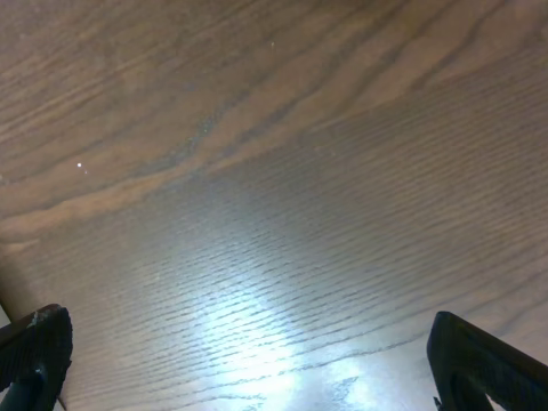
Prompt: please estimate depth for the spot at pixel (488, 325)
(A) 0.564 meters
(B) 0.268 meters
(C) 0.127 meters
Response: B

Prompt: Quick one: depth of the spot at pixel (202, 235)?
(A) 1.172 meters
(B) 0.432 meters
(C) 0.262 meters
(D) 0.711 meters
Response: C

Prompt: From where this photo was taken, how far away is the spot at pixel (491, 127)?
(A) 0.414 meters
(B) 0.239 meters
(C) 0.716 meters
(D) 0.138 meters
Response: B

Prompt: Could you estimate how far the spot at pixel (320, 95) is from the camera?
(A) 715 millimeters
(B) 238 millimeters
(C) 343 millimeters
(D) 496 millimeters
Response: B

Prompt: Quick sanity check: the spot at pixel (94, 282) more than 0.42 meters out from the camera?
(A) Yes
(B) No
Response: B

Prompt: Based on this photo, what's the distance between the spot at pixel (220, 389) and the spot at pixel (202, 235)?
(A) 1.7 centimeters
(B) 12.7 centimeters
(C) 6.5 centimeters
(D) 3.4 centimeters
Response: B

